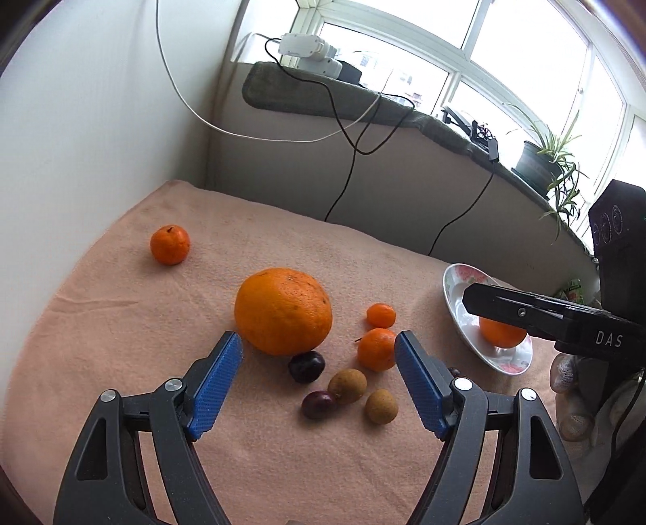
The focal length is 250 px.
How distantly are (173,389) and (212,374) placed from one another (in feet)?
0.055

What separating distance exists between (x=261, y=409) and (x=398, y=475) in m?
0.115

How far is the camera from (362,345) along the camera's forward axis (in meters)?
0.191

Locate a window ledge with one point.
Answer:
(363, 101)

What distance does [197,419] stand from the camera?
0.060 m

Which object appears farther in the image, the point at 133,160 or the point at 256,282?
the point at 133,160

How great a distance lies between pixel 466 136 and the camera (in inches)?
21.96

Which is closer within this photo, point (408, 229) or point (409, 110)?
point (409, 110)

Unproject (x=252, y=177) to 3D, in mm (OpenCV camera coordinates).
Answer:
(-126, -174, 444)

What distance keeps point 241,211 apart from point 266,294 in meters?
0.181

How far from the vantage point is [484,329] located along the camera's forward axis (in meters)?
0.228

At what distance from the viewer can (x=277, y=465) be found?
12.1cm

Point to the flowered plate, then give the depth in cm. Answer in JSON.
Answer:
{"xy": [458, 283], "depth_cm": 30.3}

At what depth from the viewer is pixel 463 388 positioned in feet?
0.218

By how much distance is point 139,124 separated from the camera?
0.187m

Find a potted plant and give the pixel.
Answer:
[541, 162]

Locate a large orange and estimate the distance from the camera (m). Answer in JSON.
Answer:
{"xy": [284, 310], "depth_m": 0.154}

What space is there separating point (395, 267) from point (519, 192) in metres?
0.407

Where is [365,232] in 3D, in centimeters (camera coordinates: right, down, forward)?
(9.7, -7.5, 50.1)

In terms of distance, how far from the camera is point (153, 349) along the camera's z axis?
149mm

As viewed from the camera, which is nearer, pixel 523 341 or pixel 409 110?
pixel 523 341
